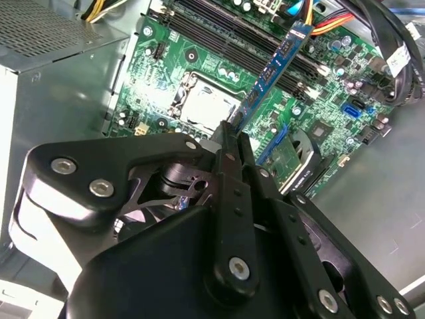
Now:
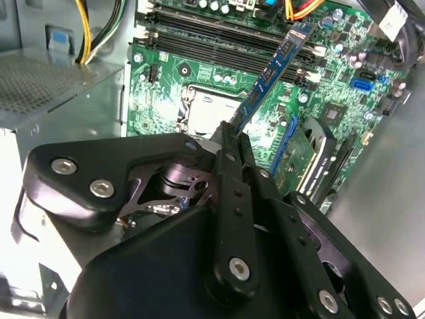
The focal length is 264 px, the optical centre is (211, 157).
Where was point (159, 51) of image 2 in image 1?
[170, 30]
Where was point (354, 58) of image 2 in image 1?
[352, 84]
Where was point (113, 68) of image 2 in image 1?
[119, 35]
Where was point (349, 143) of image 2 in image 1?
[328, 162]
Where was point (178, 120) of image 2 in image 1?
[173, 104]
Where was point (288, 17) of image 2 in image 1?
hidden
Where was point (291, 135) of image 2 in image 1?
[278, 143]
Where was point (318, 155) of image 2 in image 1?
[303, 166]
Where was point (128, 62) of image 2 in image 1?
[135, 32]
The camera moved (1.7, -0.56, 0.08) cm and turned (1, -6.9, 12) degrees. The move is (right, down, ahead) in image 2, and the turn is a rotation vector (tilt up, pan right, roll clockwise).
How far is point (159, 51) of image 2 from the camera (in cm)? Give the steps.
Match in image 1: (170, 30)
Lens distortion: small
Without the rotation = (170, 30) rotated by (-1, 6.9, -12) degrees = (178, 45)
Disparity in x = 178 − 159 = 19 px
Pixels from centre = 178 − 211 = -33 px
Depth = (focal length × move right − pixels from centre × move ahead) ÷ disparity = (264 × 1.7 − (-33) × 0.08) ÷ 19 = (448.8 − (-2.64)) ÷ 19 = 451.44 ÷ 19 = 23.8 cm
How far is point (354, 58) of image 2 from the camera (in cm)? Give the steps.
Match in image 1: (352, 84)
Lens distortion: small
Without the rotation = (352, 84) rotated by (-1, 6.9, -12) degrees = (375, 51)
Disparity in x = 375 − 354 = 21 px
Pixels from centre = 375 − 211 = 164 px
Depth = (focal length × move right − pixels from centre × move ahead) ÷ disparity = (264 × 1.7 − 164 × 0.08) ÷ 21 = (448.8 − 13.12) ÷ 21 = 435.68 ÷ 21 = 20.7 cm
